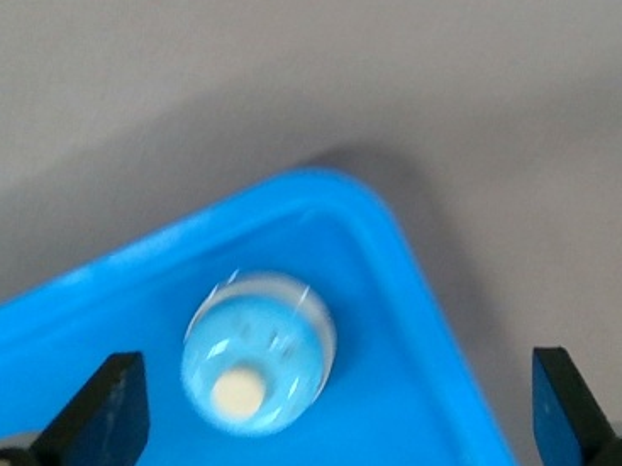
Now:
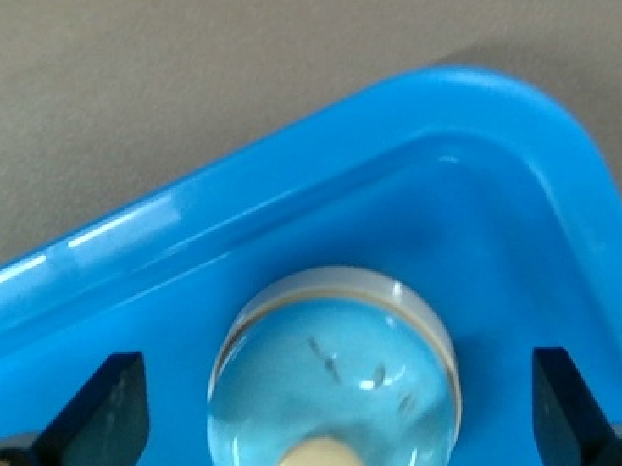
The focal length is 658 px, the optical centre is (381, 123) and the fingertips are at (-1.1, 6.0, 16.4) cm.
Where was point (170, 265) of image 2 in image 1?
[164, 271]
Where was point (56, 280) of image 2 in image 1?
[94, 280]
